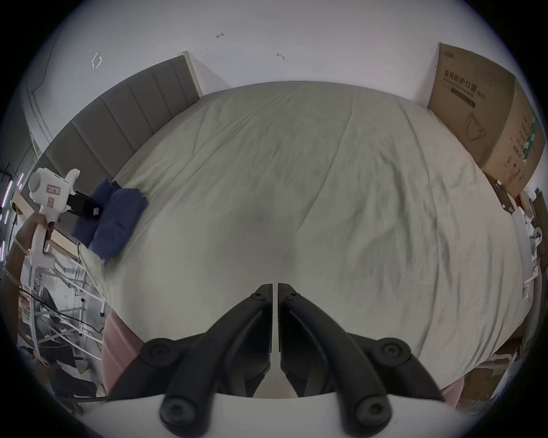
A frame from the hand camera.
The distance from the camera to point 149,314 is 6.8 inches.
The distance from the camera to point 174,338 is 6.0 inches.
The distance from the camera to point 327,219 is 8.6 inches.
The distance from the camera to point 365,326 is 5.5 inches.
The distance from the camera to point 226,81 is 30.6 inches.
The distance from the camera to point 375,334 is 5.2 inches.
